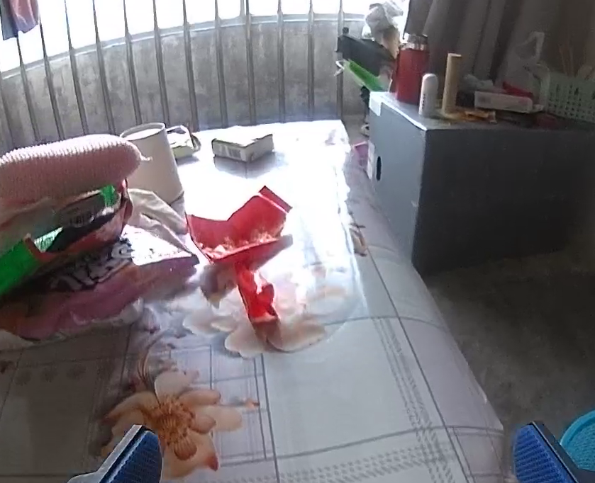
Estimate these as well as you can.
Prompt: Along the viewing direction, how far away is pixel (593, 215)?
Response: Roughly 113.2 centimetres.

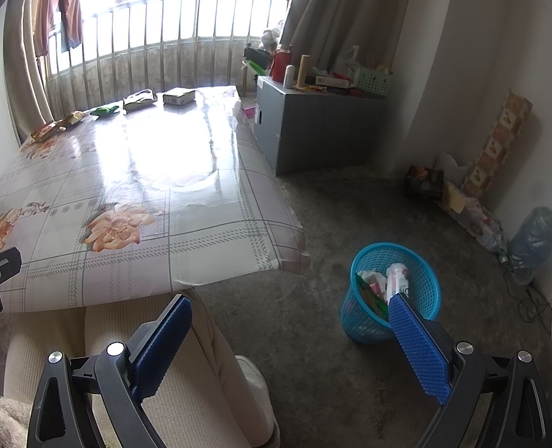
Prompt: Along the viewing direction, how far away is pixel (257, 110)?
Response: Roughly 118.8 centimetres.

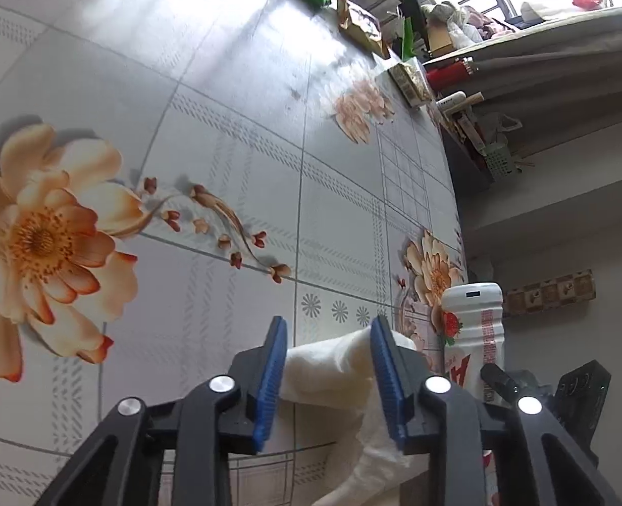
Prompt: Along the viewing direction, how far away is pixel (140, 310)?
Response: Roughly 11.5 centimetres.

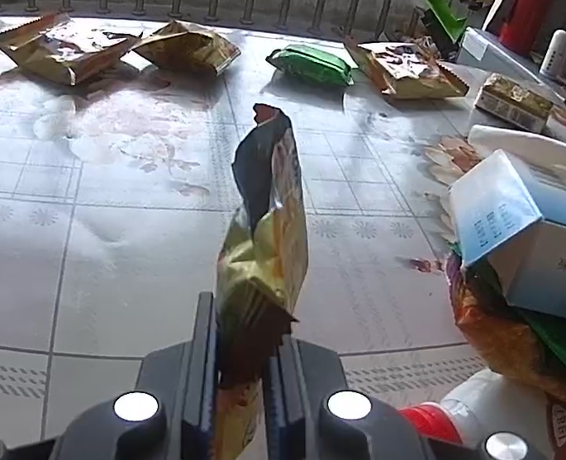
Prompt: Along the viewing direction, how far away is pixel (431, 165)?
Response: Roughly 37.0 centimetres.

